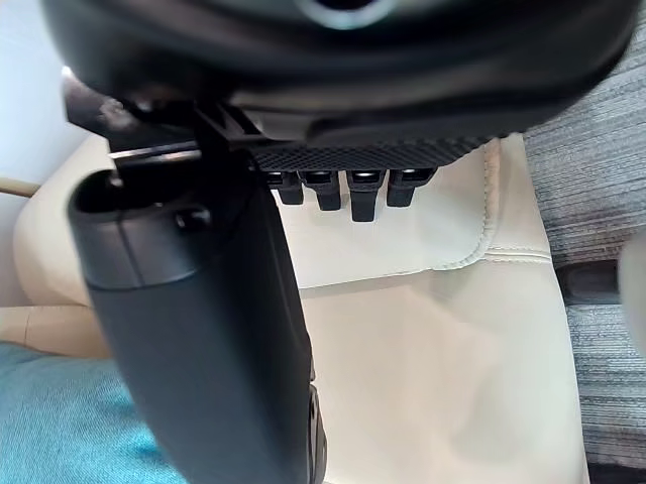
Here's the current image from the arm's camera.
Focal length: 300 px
Is the separation between the surface at (x=67, y=452) and the camera under 20 centimeters? (Y/N)
=> N.
Identify the one closer to the camera: the surface at (x=438, y=384) or the surface at (x=65, y=386).
=> The surface at (x=438, y=384).
is the surface at (x=120, y=380) closer than 20 centimeters to the camera
(Y/N)
=> N.
Camera-wise, the surface at (x=513, y=353) or the surface at (x=365, y=403), which is closer?
=> The surface at (x=513, y=353).
What's the depth to the surface at (x=279, y=398), in centimeters?
=> Roughly 6.0 centimeters.
dist the surface at (x=365, y=403) to the surface at (x=120, y=380), in centimeters?
=> Roughly 23.4 centimeters.
